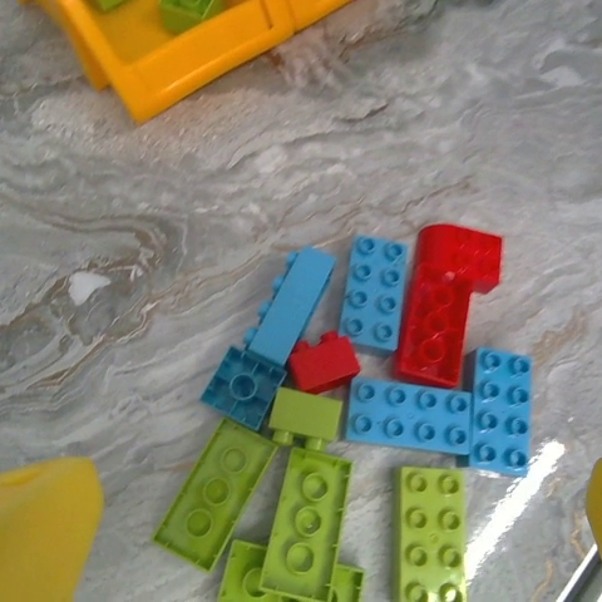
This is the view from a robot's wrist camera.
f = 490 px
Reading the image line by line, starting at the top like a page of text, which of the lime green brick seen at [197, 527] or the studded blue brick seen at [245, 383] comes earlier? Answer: the studded blue brick
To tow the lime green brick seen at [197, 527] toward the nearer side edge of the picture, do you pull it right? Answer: no
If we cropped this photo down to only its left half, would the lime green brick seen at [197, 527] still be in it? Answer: yes
